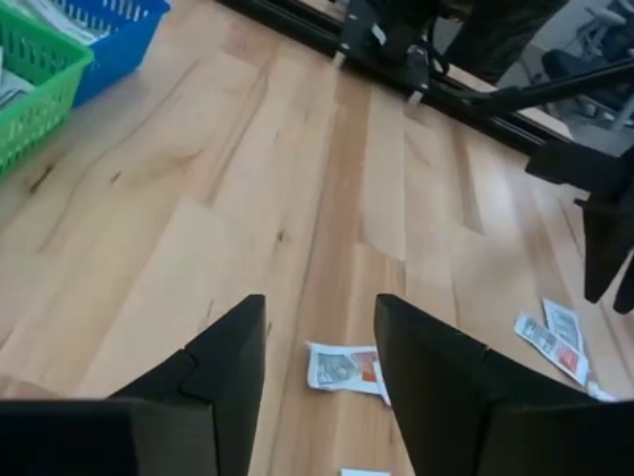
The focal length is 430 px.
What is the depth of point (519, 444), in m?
0.052
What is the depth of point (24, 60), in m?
0.269
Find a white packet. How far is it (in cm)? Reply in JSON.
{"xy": [567, 358], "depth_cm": 33.9}
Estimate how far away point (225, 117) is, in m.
0.370
